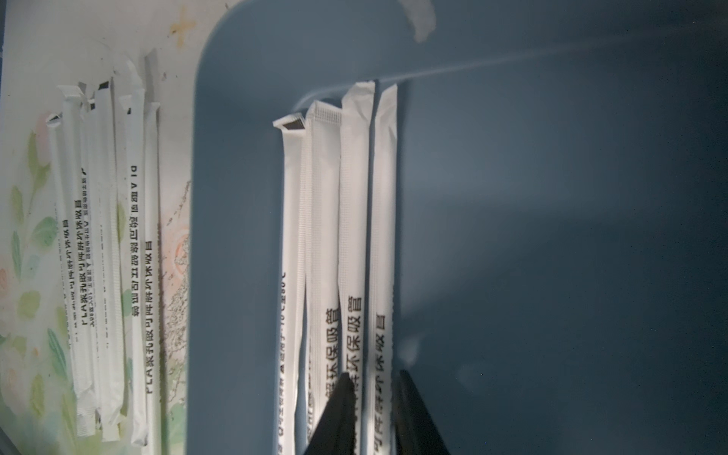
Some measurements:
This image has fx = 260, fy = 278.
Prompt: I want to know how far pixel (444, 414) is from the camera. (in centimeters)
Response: 9.9

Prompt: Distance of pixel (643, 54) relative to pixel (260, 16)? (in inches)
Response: 4.8

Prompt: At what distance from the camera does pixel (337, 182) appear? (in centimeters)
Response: 11.1

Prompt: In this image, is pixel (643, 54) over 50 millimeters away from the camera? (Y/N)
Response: Y

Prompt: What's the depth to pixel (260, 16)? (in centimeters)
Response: 8.6

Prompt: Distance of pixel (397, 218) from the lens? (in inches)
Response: 4.1

